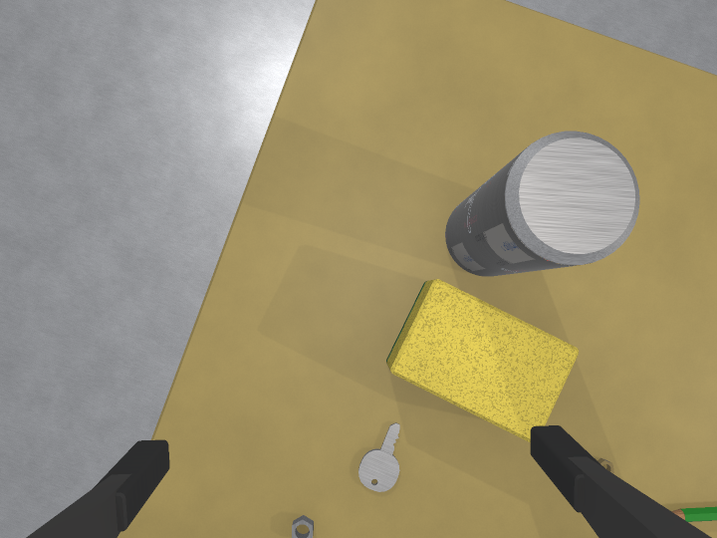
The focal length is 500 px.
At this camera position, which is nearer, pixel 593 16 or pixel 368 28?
pixel 368 28

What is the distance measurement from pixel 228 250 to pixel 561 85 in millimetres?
244

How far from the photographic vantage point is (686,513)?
311 millimetres

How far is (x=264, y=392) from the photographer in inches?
12.55

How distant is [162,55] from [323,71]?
0.83 m

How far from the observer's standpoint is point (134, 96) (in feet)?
3.29

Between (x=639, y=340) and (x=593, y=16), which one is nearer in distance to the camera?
(x=639, y=340)

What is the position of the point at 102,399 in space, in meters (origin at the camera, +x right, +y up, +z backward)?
(-0.498, -0.252, -0.972)

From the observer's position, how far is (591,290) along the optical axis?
1.066ft

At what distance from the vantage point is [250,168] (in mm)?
999

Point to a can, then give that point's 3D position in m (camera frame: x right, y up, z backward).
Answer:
[547, 208], at (0.072, 0.023, -0.192)

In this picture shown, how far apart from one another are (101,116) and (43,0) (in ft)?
0.87

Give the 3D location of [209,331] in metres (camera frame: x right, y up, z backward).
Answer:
(-0.095, -0.040, -0.320)

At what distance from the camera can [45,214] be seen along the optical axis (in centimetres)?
98.9

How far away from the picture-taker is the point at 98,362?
0.98m

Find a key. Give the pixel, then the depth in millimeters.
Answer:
(380, 463), 315 millimeters

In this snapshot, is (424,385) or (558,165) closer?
(558,165)

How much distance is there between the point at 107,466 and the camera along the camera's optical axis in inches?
38.03

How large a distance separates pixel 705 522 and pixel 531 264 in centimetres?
24.2

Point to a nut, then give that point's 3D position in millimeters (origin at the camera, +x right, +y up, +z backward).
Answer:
[305, 522], at (-33, -156, -308)

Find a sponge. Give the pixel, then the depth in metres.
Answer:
(481, 359), 0.282 metres
